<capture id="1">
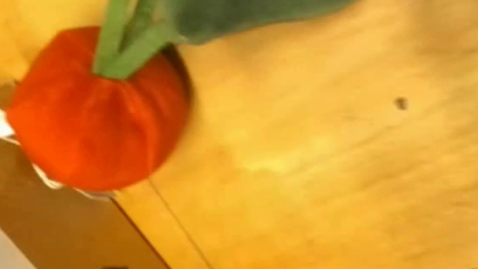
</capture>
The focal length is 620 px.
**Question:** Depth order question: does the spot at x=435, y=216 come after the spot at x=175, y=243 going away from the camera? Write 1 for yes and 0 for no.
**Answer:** 0

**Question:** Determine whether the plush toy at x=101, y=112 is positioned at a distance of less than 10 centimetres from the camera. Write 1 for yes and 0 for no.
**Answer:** 0

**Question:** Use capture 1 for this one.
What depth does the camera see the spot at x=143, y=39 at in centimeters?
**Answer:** 26.7

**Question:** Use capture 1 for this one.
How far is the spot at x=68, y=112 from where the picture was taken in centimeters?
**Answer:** 27.2

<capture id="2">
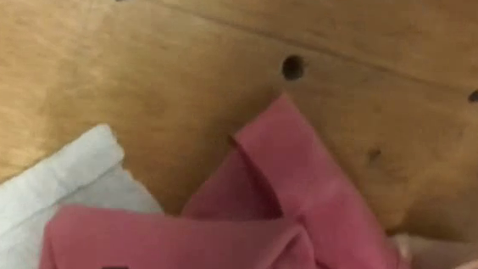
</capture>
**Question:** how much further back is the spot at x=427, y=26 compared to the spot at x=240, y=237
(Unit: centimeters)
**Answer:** 4.0

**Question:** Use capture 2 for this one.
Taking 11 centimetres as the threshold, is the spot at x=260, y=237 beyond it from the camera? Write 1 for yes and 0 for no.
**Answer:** 1

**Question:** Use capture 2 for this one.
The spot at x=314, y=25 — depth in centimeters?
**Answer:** 24.7

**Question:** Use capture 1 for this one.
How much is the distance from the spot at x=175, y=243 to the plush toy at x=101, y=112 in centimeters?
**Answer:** 12.6

